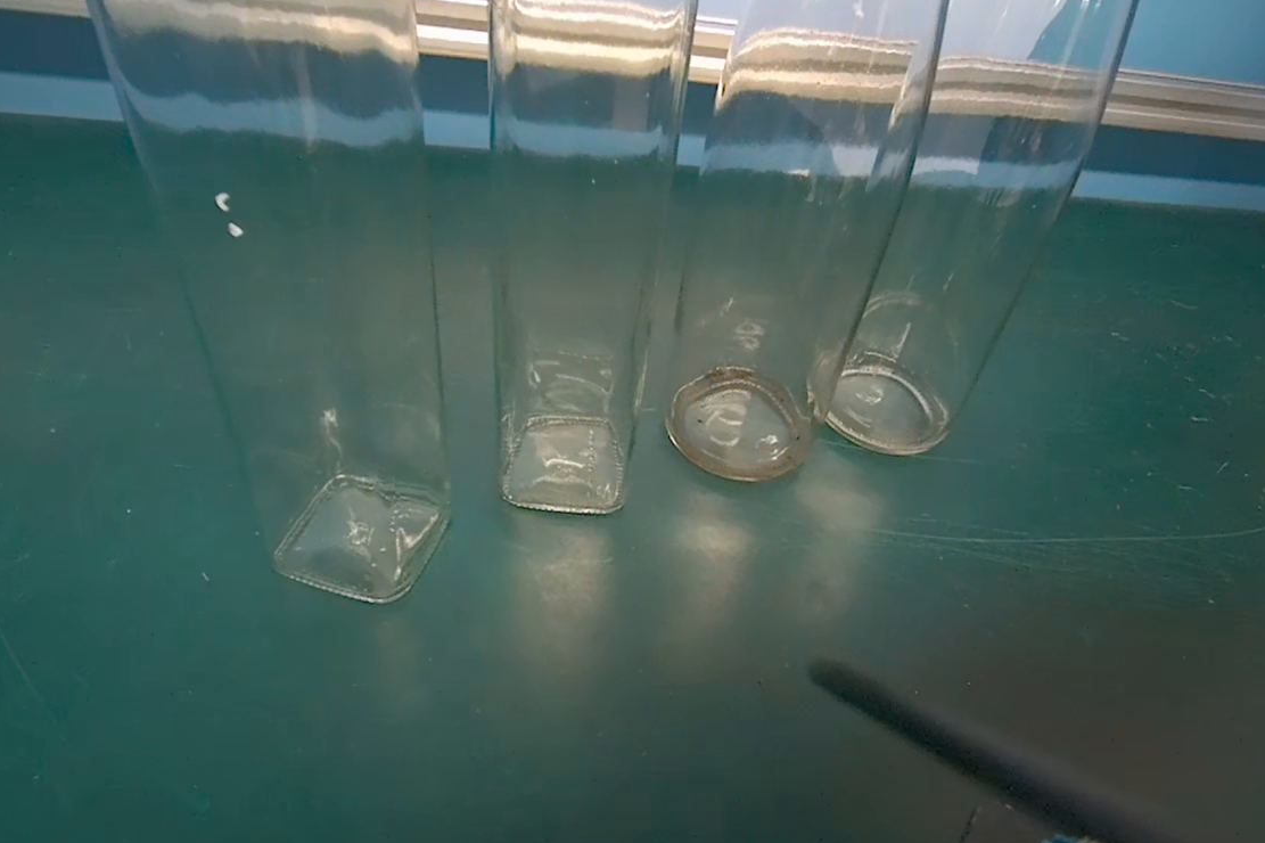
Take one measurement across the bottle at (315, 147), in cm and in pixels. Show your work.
Actual span ~ 6.3 cm
Edges: (154, 200), (420, 113)
Apparent span = sqrt((420 - 154)**2 + (200 - 113)**2) = 280 px
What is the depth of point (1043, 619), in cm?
31.1
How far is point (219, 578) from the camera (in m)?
0.264
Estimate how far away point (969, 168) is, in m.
0.277
